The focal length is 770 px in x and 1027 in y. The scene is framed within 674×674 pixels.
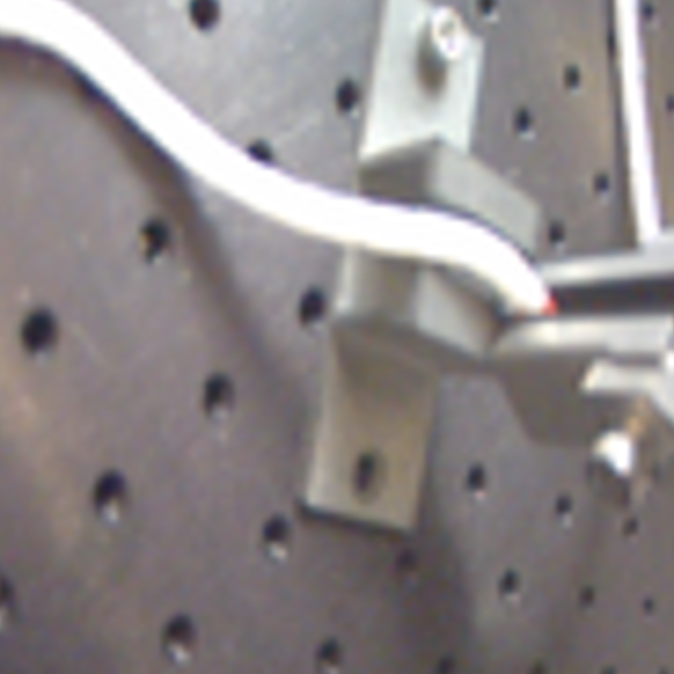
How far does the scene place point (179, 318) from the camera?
5.38 inches

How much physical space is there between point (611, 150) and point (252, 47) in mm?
118

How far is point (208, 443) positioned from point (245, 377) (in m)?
0.01

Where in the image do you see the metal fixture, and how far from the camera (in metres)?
(406, 289), 0.135 metres

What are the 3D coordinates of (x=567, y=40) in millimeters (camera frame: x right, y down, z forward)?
(64, -62, 201)

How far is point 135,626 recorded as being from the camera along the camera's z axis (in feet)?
0.43

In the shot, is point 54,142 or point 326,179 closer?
point 54,142

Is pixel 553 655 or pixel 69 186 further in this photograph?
pixel 553 655

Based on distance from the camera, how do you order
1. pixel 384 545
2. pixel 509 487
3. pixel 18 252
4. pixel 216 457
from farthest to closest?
pixel 509 487
pixel 384 545
pixel 216 457
pixel 18 252

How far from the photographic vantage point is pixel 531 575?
7.55 inches

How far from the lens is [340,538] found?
15.7 cm

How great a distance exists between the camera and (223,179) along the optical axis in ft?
0.43

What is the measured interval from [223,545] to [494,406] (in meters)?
0.07

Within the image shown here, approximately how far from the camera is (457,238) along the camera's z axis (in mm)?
128

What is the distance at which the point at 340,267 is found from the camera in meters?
0.16

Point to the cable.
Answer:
(135,84)

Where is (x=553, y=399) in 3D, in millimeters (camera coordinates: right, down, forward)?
(36, 8, 126)

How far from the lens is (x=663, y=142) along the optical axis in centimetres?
23.0

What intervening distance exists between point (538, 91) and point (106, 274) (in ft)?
0.39
